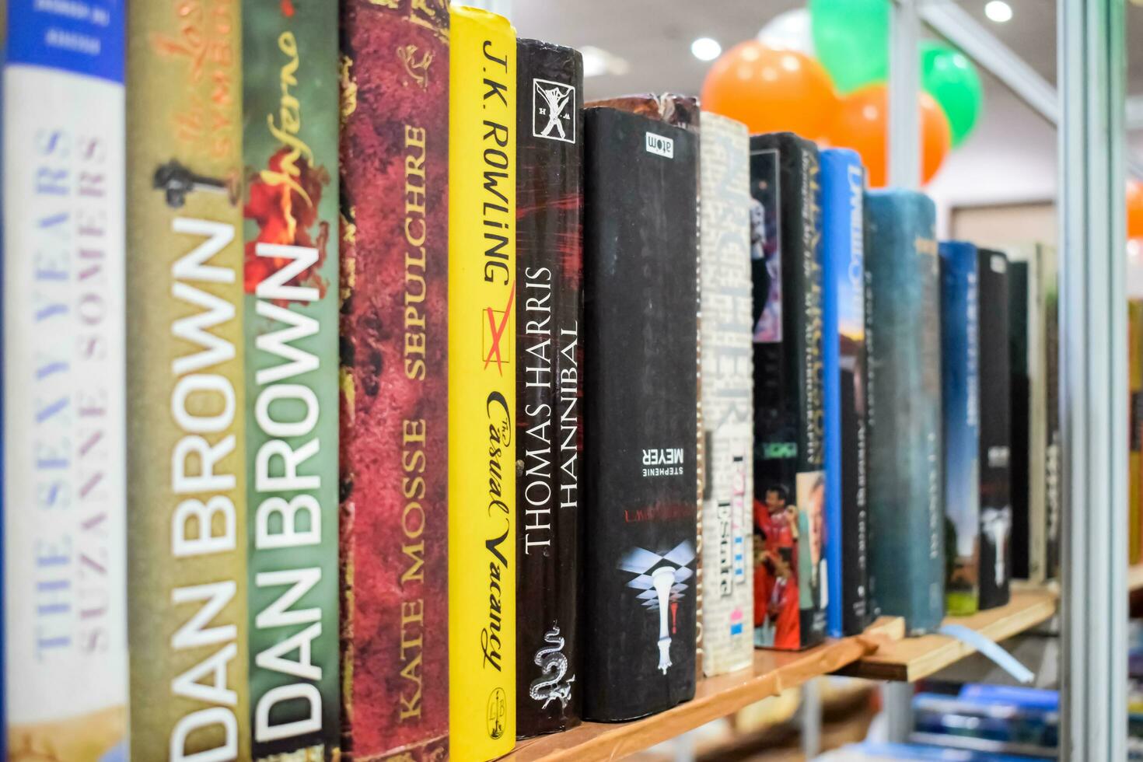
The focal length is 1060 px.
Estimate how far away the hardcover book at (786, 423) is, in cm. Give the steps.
Endpoints: (786, 131), (789, 648)
Actual size ≈ 31.1 cm
Size in the image = √((789 − 786)² + (648 − 131)²) = 517 px
Distance from the camera = focal length × actual size ÷ size in the image = 1060 × 31.1 ÷ 517 = 63.8 cm
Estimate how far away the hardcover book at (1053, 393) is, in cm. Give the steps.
Endpoints: (1051, 247), (1053, 578)
Actual size ≈ 31.0 cm
Size in the image = √((1053 − 1051)² + (578 − 247)²) = 331 px
Distance from the camera = focal length × actual size ÷ size in the image = 1060 × 31.0 ÷ 331 = 99.3 cm
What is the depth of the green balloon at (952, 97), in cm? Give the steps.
Endpoints: (926, 40), (972, 132)
Actual size ≈ 21.3 cm
Size in the image = √((972 − 926)² + (132 − 40)²) = 103 px
Distance from the camera = focal length × actual size ÷ size in the image = 1060 × 21.3 ÷ 103 = 219.2 cm
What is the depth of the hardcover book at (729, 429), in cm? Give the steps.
Endpoints: (729, 118), (725, 674)
Actual size ≈ 29.9 cm
Size in the image = √((729 − 725)² + (674 − 118)²) = 556 px
Distance from the camera = focal length × actual size ÷ size in the image = 1060 × 29.9 ÷ 556 = 57.0 cm
